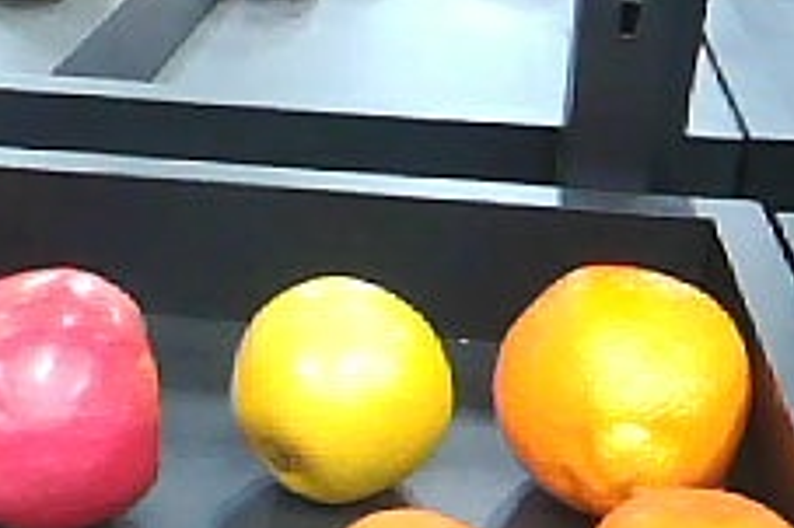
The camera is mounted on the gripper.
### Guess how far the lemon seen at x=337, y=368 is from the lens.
roughly 61.7 cm

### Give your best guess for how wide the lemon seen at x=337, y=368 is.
roughly 8.2 cm

